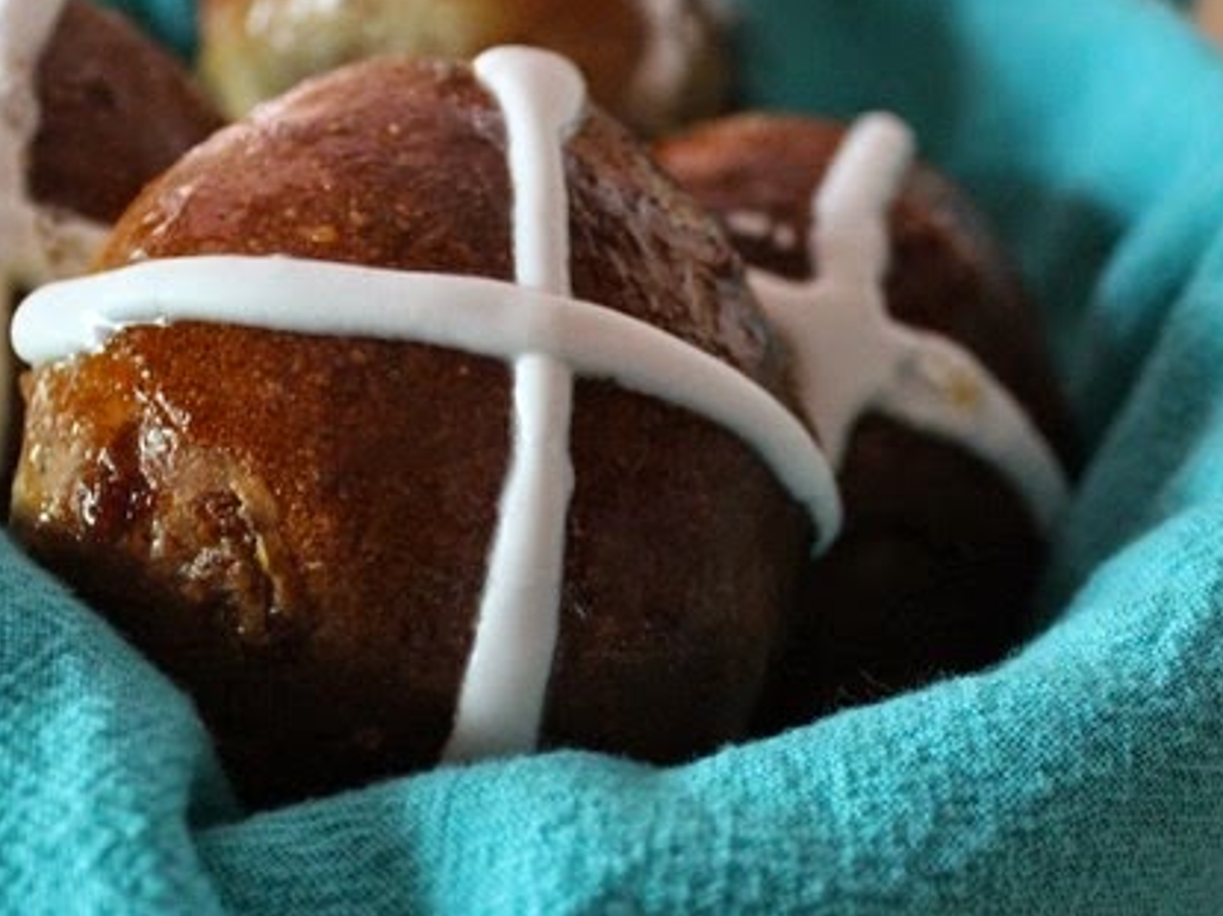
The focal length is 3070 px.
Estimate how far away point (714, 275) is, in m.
0.29
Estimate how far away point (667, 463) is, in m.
0.27
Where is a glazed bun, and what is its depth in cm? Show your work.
Pixel: (425, 437)
Edges: (19, 313), (808, 549)
Span in pixels = √((808 − 19)² + (549 − 313)²) = 824 px
Physical span ≈ 7.2 cm
Depth = focal length × physical span / span in pixels = 3070 × 7.2 / 824 = 26.8 cm
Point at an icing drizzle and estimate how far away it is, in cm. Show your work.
Pixel: (490, 331)
Edges: (54, 284), (820, 543)
Span in pixels = √((820 − 54)² + (543 − 284)²) = 809 px
Physical span ≈ 7.0 cm
Depth = focal length × physical span / span in pixels = 3070 × 7.0 / 809 = 26.6 cm
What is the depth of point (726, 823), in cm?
24.3
